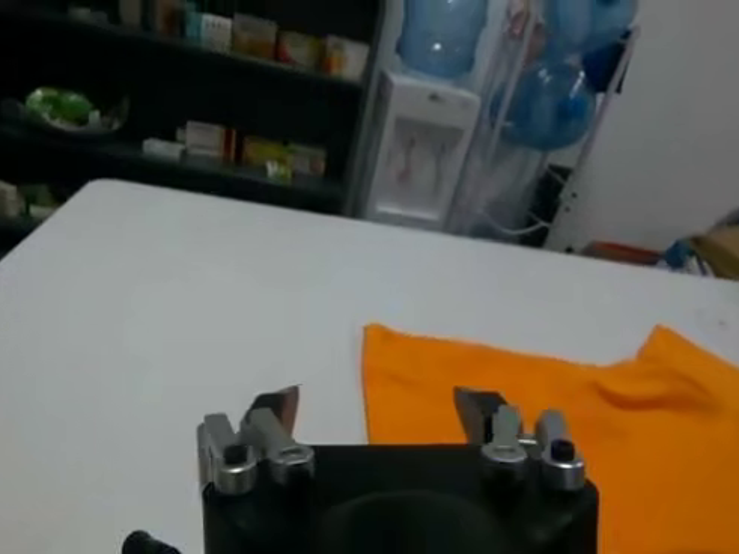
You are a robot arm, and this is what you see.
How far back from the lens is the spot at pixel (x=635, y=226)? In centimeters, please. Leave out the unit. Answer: 230.0
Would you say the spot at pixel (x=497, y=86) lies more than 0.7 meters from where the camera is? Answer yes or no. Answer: Yes
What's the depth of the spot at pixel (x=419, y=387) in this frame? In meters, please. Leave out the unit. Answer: 0.419
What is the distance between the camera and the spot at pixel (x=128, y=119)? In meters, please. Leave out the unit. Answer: 1.829
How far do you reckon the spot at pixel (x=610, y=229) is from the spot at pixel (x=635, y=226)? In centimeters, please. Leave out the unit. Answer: 12.1
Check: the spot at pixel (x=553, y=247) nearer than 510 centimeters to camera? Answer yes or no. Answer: Yes
